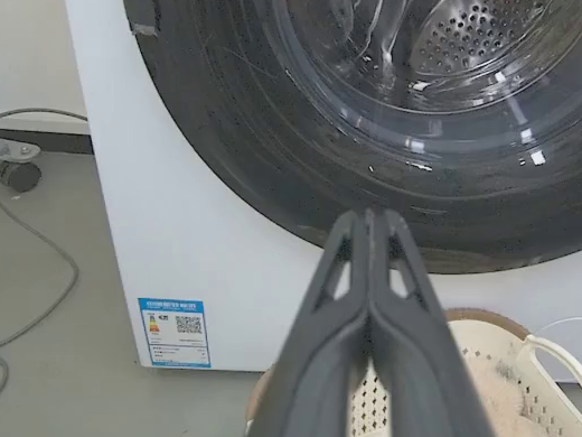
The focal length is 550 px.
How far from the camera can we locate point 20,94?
3.588 feet

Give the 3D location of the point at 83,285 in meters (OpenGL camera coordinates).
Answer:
(-0.293, -0.095, -0.844)

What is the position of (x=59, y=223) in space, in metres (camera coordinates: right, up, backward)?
(-0.372, -0.008, -0.963)

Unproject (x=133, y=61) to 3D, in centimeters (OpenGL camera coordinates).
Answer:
(-12.2, 12.3, -45.1)

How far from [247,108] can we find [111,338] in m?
0.45

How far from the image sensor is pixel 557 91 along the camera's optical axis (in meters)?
0.46

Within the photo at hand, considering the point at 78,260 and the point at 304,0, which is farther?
the point at 78,260

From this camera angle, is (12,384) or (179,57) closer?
(179,57)

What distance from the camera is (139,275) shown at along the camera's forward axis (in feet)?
1.94

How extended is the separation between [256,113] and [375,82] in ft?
0.38

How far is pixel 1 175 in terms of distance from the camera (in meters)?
1.05

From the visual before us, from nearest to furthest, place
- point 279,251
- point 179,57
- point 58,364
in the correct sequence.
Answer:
point 179,57 < point 279,251 < point 58,364

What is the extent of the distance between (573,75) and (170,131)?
1.165ft

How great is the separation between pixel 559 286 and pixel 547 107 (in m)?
0.20

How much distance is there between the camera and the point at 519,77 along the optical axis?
0.46 meters

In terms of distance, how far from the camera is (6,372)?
2.365 feet

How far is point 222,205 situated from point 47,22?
67.9 cm

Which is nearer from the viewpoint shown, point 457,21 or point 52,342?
point 457,21

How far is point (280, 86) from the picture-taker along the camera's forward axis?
17.64 inches

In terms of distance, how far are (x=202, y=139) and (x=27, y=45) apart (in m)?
0.74

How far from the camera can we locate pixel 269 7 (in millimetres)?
425

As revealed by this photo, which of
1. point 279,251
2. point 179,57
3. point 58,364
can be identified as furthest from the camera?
point 58,364

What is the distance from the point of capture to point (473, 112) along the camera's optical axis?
1.594 feet
